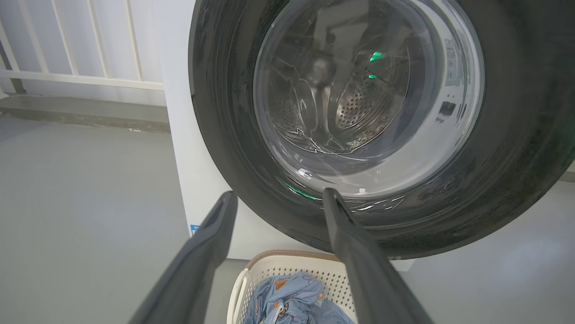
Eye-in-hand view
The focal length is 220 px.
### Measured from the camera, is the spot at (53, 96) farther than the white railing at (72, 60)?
yes

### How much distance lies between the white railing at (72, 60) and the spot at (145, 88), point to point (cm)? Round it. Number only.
34

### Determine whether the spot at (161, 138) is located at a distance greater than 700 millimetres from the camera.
yes

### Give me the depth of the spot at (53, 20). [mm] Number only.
919

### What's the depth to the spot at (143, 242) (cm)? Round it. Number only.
57

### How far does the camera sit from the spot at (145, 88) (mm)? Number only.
1097

